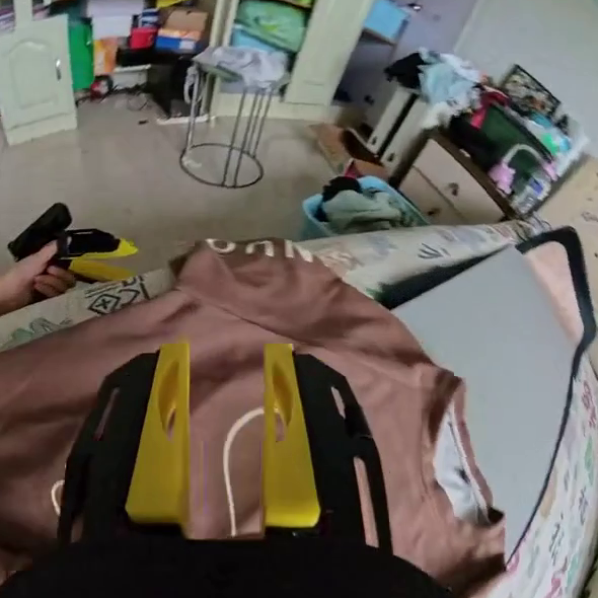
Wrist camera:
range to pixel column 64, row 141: 1.16 meters
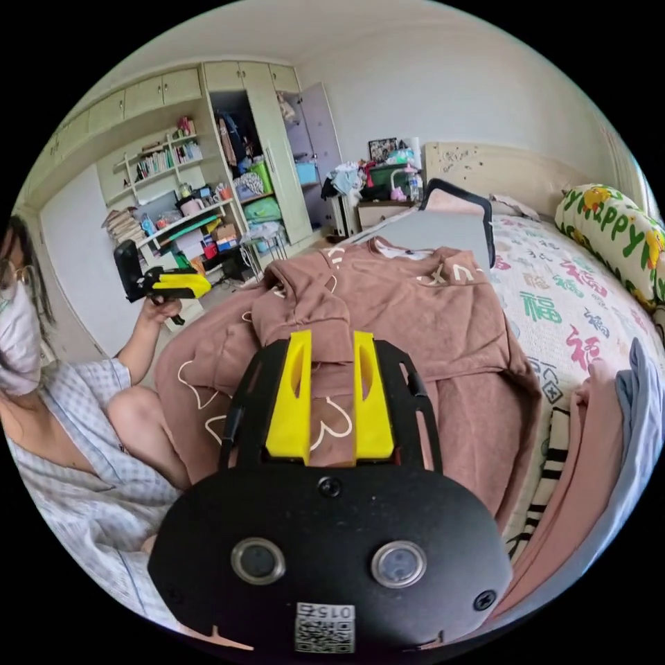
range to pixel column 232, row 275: 2.20 meters
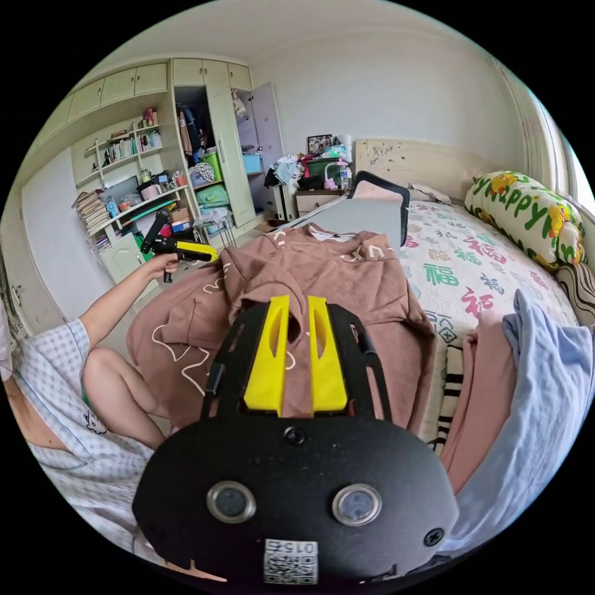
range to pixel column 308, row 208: 1.92 meters
